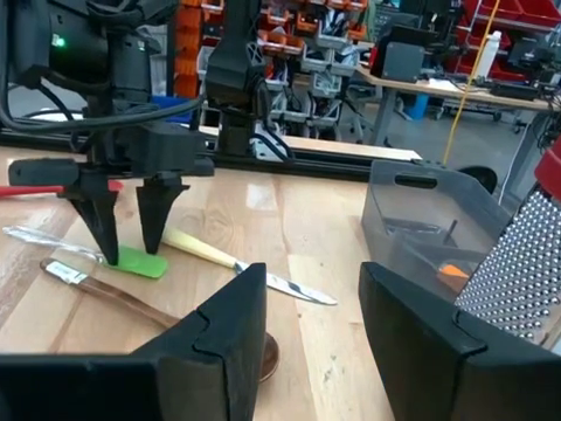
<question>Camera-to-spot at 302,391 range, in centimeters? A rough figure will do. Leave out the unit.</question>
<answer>28</answer>
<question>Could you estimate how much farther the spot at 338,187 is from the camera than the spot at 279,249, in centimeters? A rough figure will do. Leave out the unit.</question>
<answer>17</answer>
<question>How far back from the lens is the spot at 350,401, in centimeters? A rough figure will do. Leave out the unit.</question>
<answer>27</answer>
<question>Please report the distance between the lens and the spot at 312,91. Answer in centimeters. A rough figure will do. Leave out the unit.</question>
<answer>215</answer>
